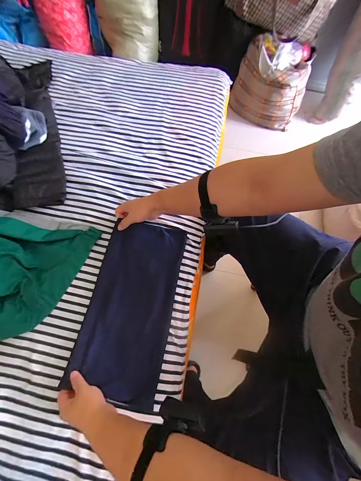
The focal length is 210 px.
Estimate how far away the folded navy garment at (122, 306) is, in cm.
50.0
